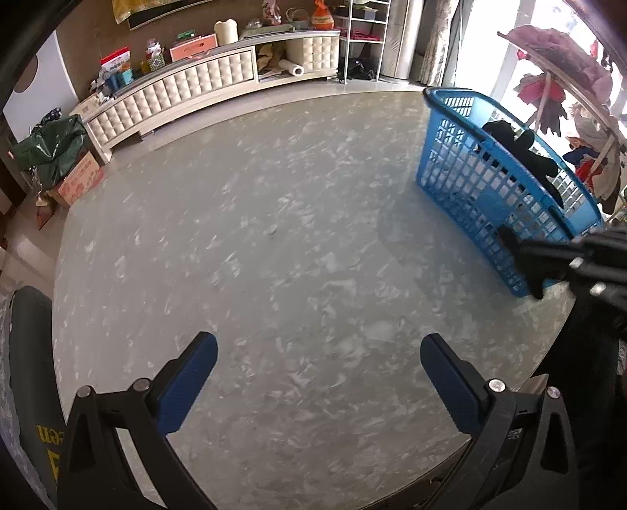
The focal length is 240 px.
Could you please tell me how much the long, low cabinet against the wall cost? I'm sorry, but I can't tell what the cabinet cost from a photo.
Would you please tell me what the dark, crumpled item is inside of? The dark, crumpled item is inside the blue plastic basket.
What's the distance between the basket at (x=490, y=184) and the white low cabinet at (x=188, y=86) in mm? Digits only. 1516
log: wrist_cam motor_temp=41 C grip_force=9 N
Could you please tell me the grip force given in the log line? The log line gives a grip force of 9 N.
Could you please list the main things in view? Grey table, blue basket, low cabinet, hanging clothes, gripper jaws
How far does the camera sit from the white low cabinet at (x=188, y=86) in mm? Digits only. 951
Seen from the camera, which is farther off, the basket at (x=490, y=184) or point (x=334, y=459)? basket at (x=490, y=184)
